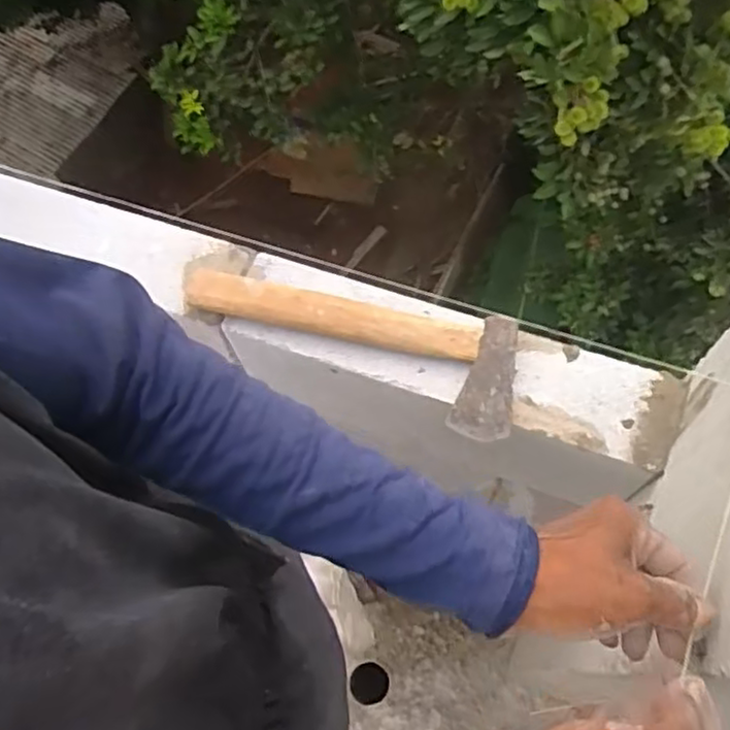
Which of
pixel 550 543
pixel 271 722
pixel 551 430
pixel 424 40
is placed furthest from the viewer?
pixel 424 40

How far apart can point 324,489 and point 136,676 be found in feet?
0.41

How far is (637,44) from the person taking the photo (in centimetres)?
227.1

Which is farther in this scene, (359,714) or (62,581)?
(359,714)

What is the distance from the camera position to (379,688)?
1.33 m

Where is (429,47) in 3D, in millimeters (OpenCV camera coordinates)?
(206, -1014, 2242)

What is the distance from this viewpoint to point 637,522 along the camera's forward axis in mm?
391

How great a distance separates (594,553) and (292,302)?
1.363 ft

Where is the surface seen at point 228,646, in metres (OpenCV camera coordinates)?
(-0.075, 0.154, 0.400)

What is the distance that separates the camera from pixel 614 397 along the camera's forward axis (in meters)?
0.68

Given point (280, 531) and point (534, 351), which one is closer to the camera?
point (280, 531)

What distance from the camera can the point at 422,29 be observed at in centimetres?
218.1

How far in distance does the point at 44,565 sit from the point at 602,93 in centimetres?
202.2

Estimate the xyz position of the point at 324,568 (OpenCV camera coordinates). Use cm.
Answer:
(-4.2, 21.2, 75.5)

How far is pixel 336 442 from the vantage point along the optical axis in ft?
1.32

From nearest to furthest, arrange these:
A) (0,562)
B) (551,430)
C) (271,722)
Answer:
(0,562) < (271,722) < (551,430)

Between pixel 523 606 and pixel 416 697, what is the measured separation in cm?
113.9

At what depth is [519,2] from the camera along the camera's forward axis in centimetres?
195.1

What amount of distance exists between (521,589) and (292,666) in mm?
196

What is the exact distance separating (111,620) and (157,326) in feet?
0.55

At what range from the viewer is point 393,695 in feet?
4.54

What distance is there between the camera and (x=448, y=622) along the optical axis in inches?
56.27

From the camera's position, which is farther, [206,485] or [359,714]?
[359,714]
